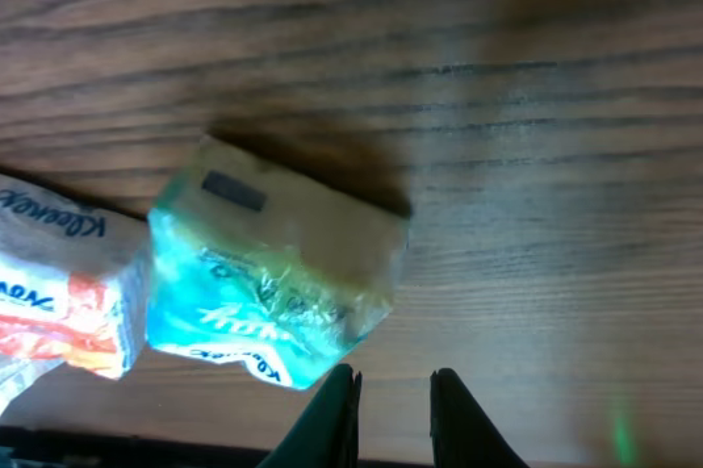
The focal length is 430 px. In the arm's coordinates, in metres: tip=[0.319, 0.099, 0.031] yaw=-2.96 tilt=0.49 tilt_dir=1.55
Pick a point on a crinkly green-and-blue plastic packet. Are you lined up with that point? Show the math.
Crinkly green-and-blue plastic packet: at (276, 251)
Spot straight below the gripper: (420, 253)
Offset right in the picture ≈ -0.028 m
Offset up in the picture ≈ 0.026 m
Picture right, in the arm's axes = (cos(yaw), sin(yaw)) = (cos(-2.96), sin(-2.96)) = (-0.984, -0.181)
Picture up, in the arm's axes = (-sin(yaw), cos(yaw)) = (0.181, -0.984)
Move = offset right * picture right + offset up * picture up = -0.028 * (-0.984, -0.181) + 0.026 * (0.181, -0.984) = (0.032, -0.021) m
New position = tip + move = (0.319, 0.099) + (0.032, -0.021) = (0.351, 0.078) m
Distance to move = sqrt(0.032^2 + (-0.021)^2) = 0.038 m
Lined up (within 0.02 m)? 0.038 >= 0.02, so no
